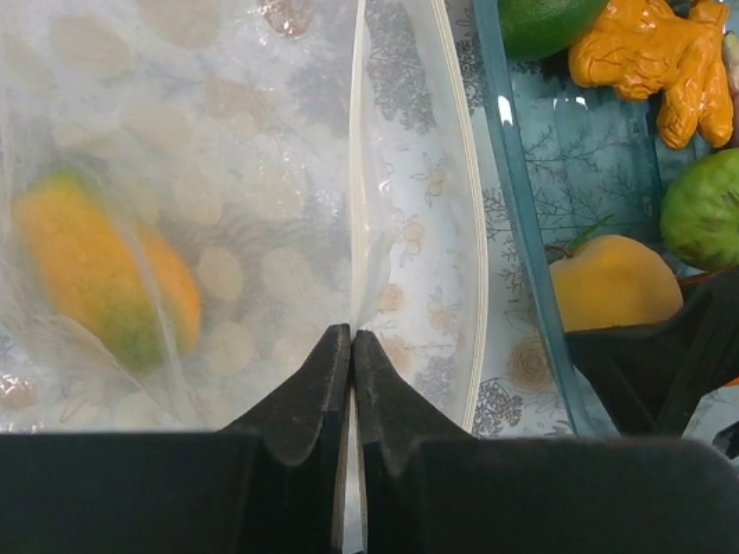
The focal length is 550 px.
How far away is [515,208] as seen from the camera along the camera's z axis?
268 millimetres

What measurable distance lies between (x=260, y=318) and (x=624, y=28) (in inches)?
10.62

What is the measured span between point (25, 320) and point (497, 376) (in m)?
0.28

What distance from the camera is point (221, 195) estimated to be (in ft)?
1.00

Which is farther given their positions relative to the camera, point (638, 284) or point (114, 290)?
point (638, 284)

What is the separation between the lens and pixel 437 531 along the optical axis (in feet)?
0.10

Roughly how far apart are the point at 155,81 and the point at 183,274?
0.344 feet

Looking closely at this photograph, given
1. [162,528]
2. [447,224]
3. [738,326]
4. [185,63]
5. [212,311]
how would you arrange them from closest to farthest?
[162,528] < [738,326] < [185,63] < [212,311] < [447,224]

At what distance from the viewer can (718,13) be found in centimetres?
33.8

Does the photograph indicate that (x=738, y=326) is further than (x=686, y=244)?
No

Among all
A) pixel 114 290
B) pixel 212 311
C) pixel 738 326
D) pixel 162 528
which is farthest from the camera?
pixel 212 311

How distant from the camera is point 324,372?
0.352 ft

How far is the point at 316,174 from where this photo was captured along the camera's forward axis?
1.041ft

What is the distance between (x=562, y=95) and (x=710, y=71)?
9.1 cm

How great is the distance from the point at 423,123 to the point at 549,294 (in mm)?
126

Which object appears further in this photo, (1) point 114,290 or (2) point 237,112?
(2) point 237,112

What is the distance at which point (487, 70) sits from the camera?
0.25m

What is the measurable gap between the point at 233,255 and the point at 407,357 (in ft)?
0.42

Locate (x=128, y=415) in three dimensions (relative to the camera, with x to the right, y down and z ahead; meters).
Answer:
(-0.136, 0.078, 0.304)

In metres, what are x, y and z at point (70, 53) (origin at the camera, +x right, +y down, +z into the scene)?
(-0.155, -0.116, 0.277)

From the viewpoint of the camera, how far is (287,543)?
0.05 metres

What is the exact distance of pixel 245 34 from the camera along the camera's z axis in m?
0.29

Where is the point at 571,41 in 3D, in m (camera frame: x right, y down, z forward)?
(0.109, -0.127, 0.294)
